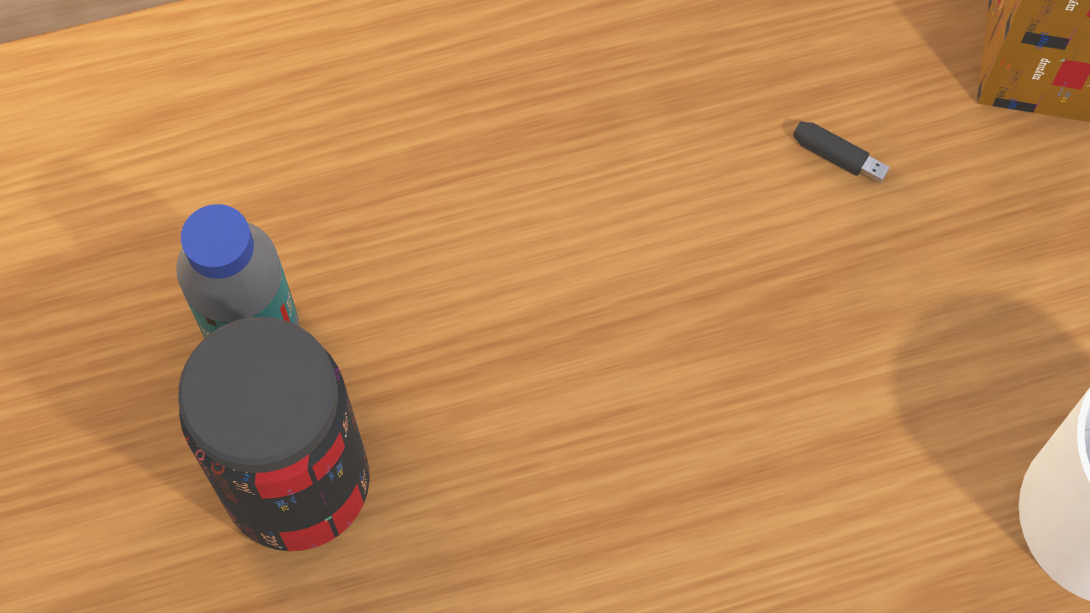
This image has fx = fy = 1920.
Q1. How far away does the spot at (498, 351) sit from the point where this was shot?
A1. 93.2 centimetres

Q2. Between the jar near (274, 432) and the spot at (190, 177), which is further from where the shot was taken?
A2. the spot at (190, 177)

Q3. Quick one: depth of the plug near (839, 151)?
A3. 95.8 centimetres

Q4. What's the z-distance of the bottle near (231, 270) from the camera?
A4. 83.6 centimetres

